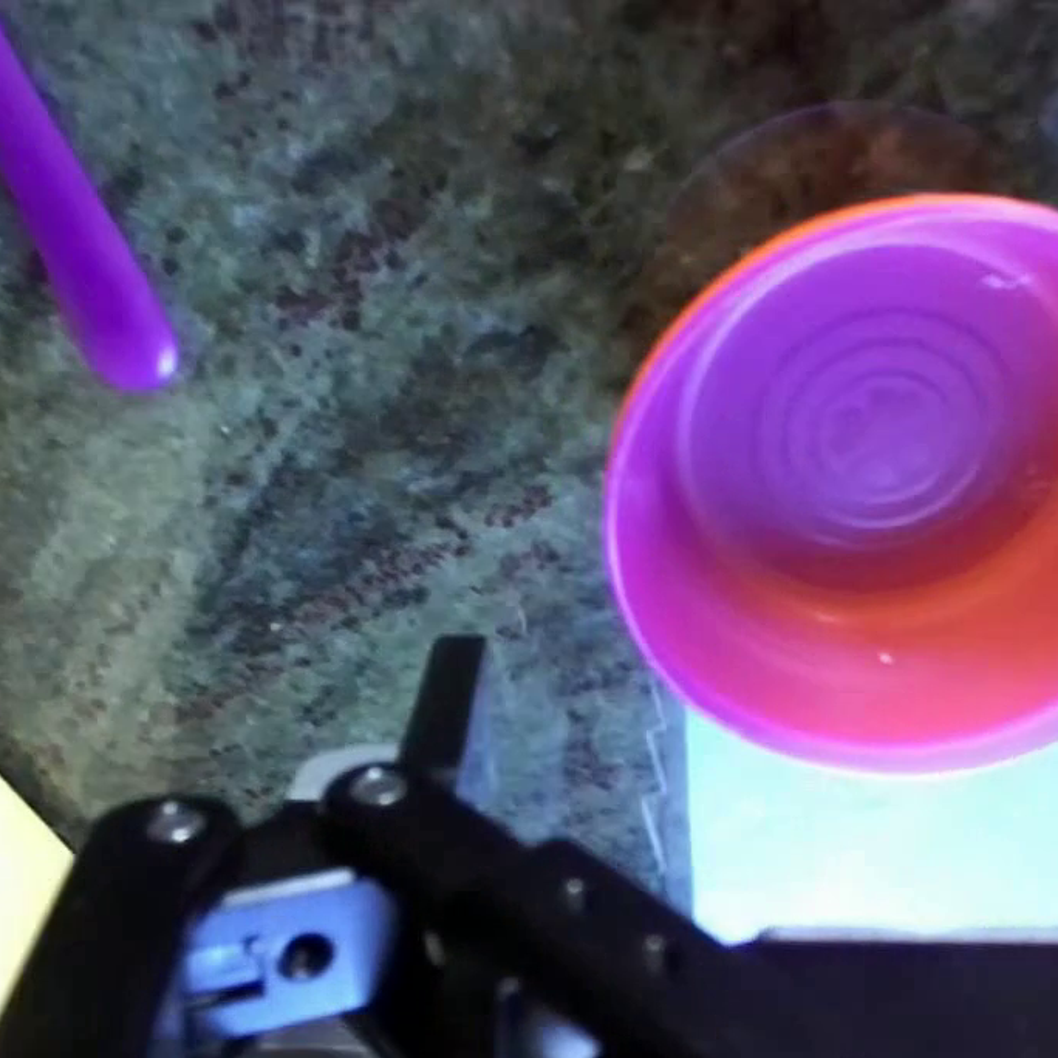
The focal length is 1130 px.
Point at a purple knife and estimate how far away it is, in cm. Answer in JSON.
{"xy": [116, 322], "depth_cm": 25.4}
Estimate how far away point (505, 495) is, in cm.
27.7
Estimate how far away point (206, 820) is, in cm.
10.8
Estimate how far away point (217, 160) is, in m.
0.240
